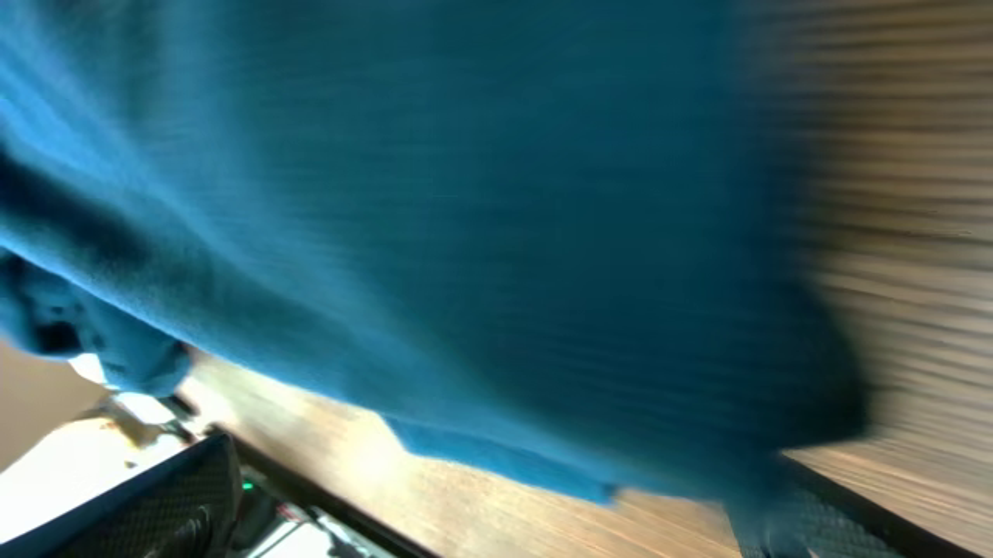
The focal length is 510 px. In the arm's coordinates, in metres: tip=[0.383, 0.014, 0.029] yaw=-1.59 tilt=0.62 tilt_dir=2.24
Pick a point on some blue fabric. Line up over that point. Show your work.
Blue fabric: pixel (436, 200)
Going straight down, the gripper lands at: (534, 387)
Error right in the image ≈ -0.028 m
Error up in the image ≈ 0.032 m
Image right, in the arm's axes = (cos(yaw), sin(yaw)) = (cos(-1.59), sin(-1.59)) = (-0.019, -1.000)
Image up, in the arm's axes = (-sin(yaw), cos(yaw)) = (1.000, -0.019)
Move = error right × image right + error up × image up = -0.028 × (-0.019, -1.000) + 0.032 × (1.000, -0.019) = (0.033, 0.027) m
New position = tip + move = (0.383, 0.014) + (0.033, 0.027) = (0.416, 0.041) m
Distance to move = √(0.033² + 0.027²) = 0.043 m
Lined up before moving (within 0.02 m)? 0.043 ≥ 0.02, so no
